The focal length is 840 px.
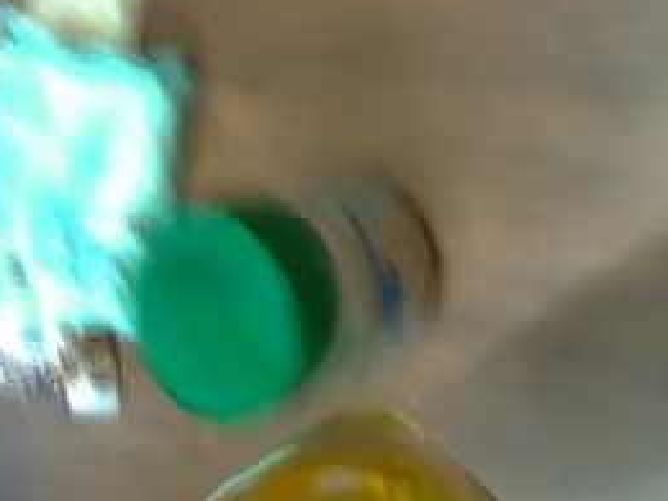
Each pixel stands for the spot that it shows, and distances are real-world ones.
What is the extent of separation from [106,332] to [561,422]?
216 millimetres

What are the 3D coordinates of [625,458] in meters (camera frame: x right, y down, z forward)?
(0.094, 0.067, 0.263)

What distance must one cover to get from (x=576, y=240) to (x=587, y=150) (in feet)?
0.094

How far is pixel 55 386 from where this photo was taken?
15.77 inches

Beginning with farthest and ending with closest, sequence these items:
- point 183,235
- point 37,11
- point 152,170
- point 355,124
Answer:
point 37,11 > point 152,170 > point 355,124 > point 183,235

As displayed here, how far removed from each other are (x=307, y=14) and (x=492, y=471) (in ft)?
0.581

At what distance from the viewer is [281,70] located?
31.5cm

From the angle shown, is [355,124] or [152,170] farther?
[152,170]

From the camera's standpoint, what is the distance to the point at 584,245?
259 mm

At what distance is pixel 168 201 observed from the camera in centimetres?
34.6

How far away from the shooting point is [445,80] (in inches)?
10.91

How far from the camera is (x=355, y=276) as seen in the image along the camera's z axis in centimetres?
24.6

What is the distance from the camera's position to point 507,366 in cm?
28.2

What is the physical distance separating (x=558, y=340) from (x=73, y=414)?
0.263 meters

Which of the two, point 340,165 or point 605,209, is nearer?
point 605,209

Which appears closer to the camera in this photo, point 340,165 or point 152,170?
point 340,165

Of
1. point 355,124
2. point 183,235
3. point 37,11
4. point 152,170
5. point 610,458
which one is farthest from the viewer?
point 37,11

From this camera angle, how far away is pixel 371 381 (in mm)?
316

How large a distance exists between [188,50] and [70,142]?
0.060 metres

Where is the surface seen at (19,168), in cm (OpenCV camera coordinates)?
(-12.3, -3.2, 33.3)

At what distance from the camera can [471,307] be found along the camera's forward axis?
0.938 ft

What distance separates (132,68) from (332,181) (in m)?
0.088

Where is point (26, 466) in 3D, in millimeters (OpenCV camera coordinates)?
(-166, 117, 456)
